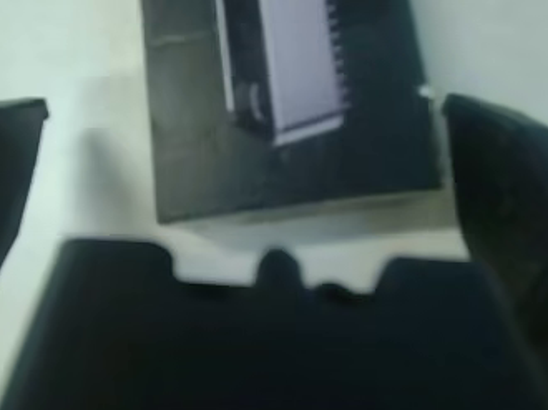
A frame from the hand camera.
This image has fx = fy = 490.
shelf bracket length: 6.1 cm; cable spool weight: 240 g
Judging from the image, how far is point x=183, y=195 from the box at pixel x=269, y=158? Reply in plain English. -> My estimate is 1.9cm.
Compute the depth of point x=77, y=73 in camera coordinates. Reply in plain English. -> It's 12.8cm away.
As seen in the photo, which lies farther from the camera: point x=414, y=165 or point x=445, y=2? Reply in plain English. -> Looks like point x=445, y=2.
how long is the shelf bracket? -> 6.1 cm
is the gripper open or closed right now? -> it looks open
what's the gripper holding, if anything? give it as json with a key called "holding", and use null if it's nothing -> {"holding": null}
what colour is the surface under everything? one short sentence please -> the surface is white or off-white.
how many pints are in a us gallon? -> 8 pints
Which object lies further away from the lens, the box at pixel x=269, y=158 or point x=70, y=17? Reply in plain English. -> Point x=70, y=17 is farther.
